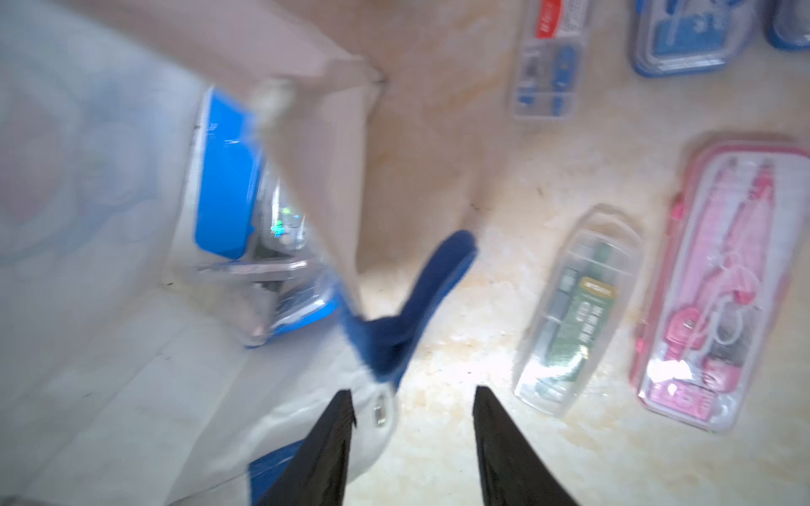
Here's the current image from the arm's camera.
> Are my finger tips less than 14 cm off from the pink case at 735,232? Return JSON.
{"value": false}
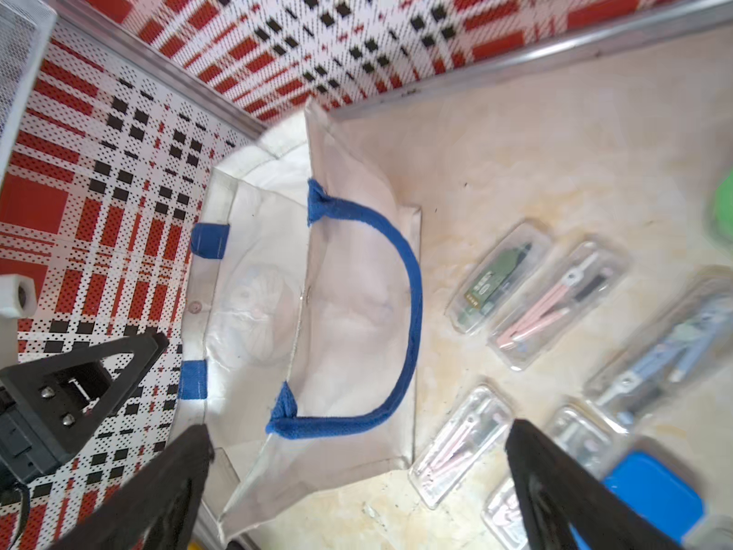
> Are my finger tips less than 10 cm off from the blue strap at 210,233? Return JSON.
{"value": false}
